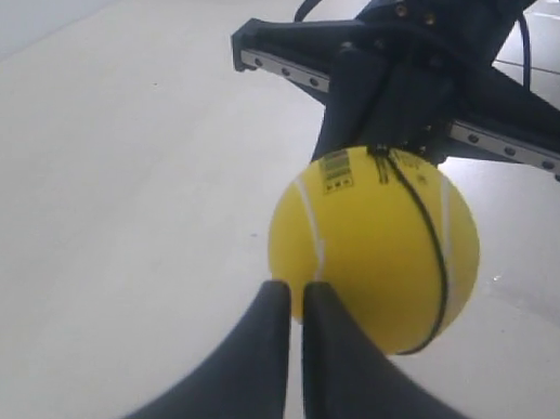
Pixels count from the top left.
estimated depth of pixel (237, 18) ... 77.5 cm
closer to camera (pixel (48, 243) vs the ball near (377, 247)) ... The ball near (377, 247)
viewer distance to pixel (485, 84) ... 20.6 cm
